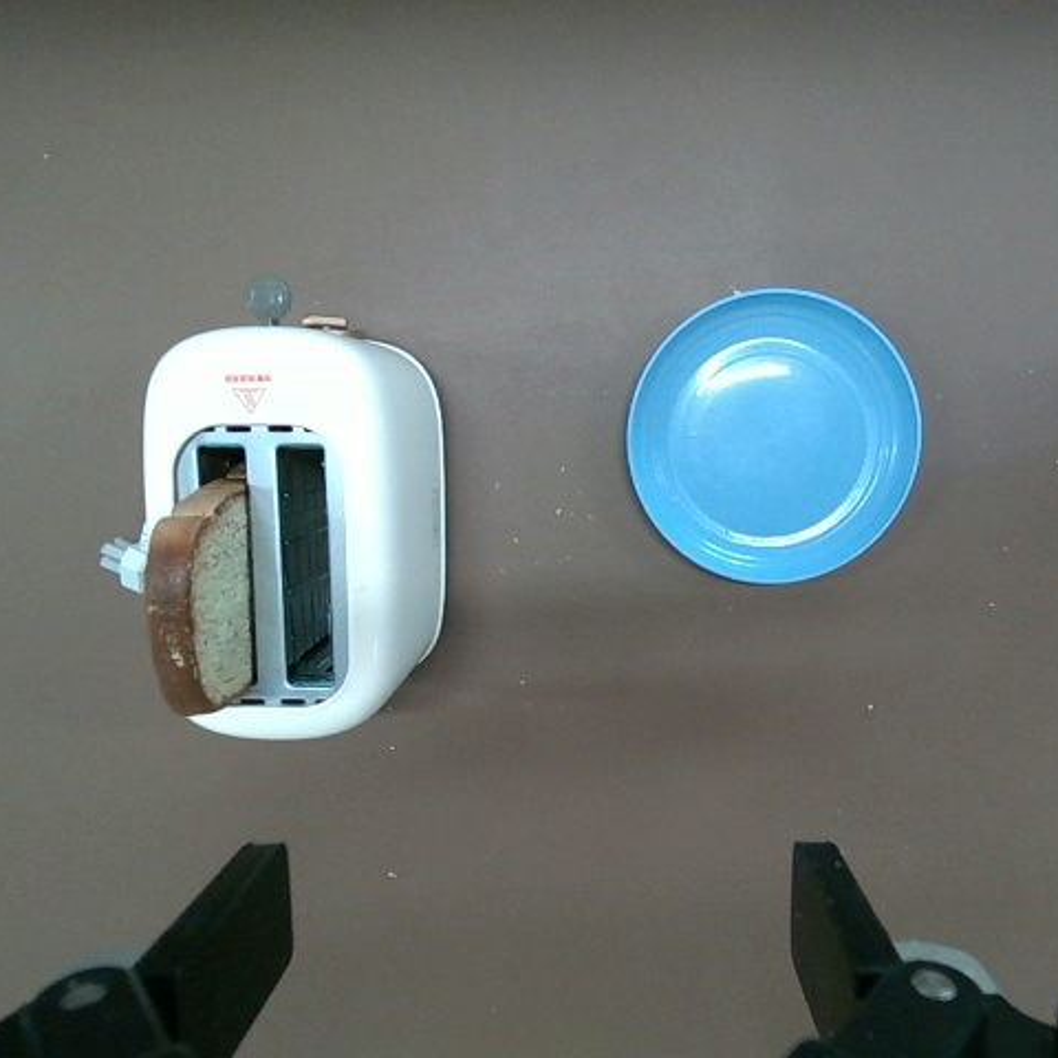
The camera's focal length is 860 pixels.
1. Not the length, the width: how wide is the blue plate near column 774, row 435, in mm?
196 millimeters
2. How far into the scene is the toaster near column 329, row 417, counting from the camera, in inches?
17.2 inches
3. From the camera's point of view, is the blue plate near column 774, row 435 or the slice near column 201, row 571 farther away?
the blue plate
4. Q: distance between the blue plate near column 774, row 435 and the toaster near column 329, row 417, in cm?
30.3 centimeters
